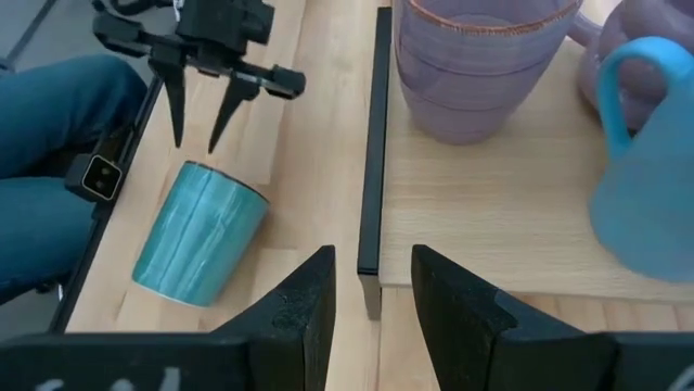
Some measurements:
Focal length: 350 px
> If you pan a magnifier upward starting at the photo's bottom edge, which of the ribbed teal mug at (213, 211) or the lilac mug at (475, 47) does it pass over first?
the ribbed teal mug
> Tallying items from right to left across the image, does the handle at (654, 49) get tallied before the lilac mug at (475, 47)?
yes
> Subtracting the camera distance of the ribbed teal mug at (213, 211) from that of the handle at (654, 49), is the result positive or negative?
negative
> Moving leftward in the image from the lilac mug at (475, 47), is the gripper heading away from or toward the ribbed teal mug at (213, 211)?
toward
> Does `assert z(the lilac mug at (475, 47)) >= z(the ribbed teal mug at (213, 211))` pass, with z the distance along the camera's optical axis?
no
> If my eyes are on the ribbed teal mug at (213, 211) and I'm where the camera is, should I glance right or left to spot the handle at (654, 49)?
right
